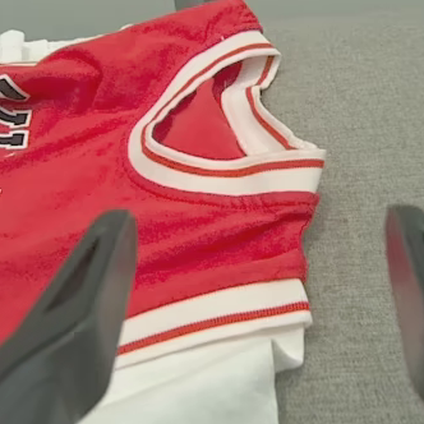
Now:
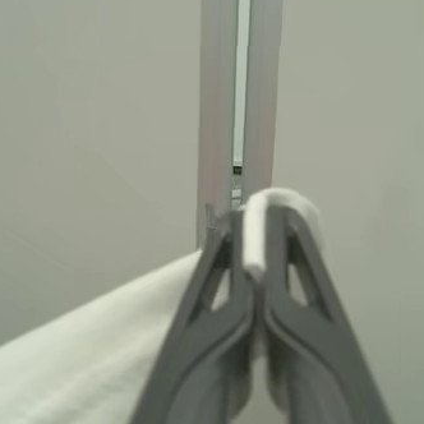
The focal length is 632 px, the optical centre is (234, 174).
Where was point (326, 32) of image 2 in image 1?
out of view
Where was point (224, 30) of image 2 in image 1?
out of view
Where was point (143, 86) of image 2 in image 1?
out of view
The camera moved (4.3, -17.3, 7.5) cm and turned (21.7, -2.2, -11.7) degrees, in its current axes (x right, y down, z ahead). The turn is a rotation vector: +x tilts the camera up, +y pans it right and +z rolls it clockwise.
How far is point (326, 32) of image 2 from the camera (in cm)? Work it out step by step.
Same point in image 1: out of view, so can't triangulate
Estimated depth ≈ 46.4 cm
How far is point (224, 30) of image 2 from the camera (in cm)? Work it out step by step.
Same point in image 1: out of view, so can't triangulate
Estimated depth ≈ 47.3 cm
